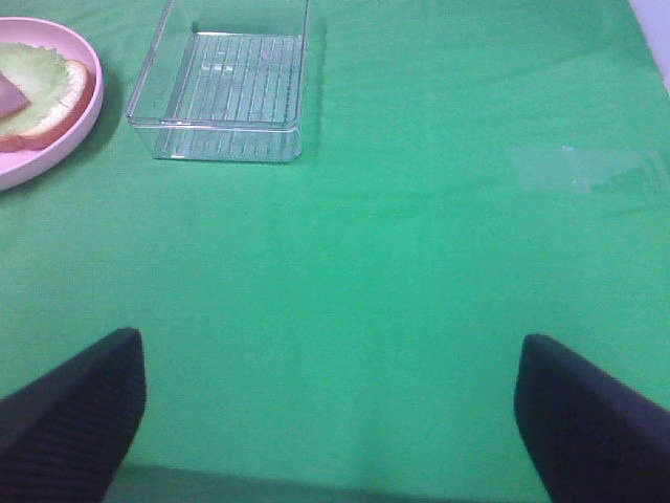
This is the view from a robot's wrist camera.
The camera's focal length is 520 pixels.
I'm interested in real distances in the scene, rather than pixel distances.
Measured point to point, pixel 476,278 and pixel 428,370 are 8 centimetres apart.
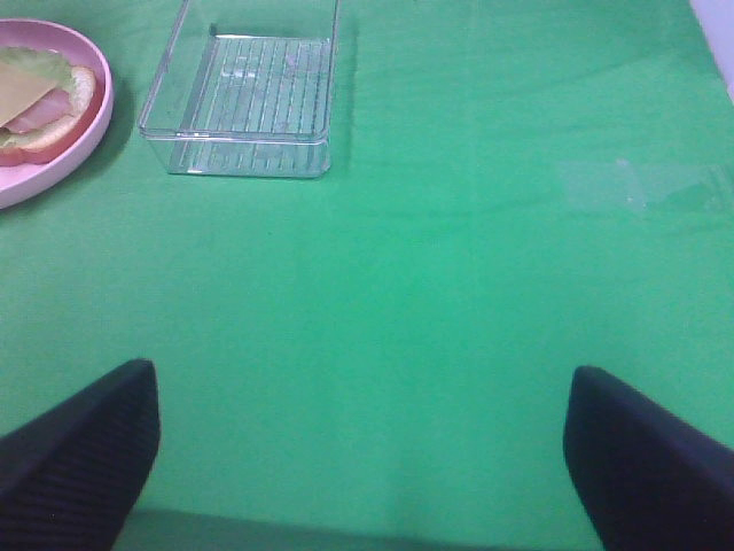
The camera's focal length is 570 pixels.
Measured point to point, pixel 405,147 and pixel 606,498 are 37 centimetres apart.
